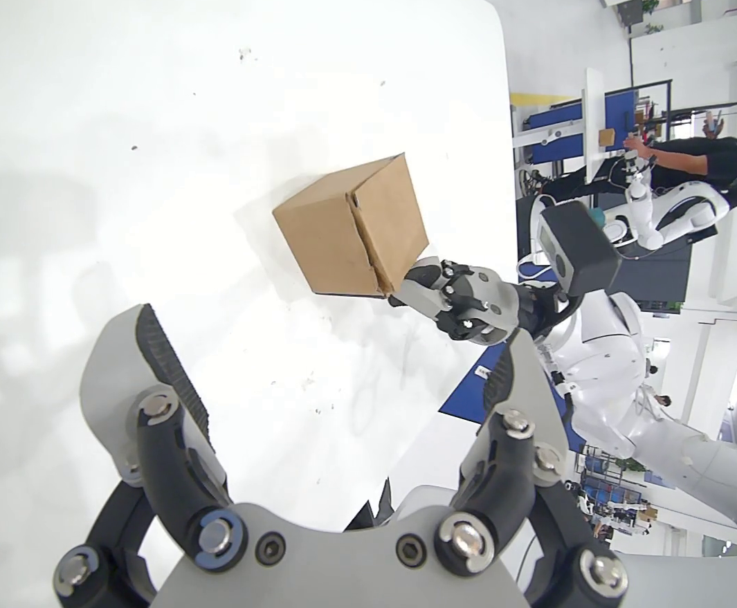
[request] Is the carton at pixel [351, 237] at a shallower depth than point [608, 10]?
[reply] yes
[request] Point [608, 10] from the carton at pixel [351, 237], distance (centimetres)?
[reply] 805.8
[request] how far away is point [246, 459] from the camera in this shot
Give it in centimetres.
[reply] 25.5
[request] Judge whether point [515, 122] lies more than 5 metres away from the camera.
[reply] no
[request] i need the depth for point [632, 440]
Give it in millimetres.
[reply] 376
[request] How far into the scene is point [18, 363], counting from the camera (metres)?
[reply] 0.145
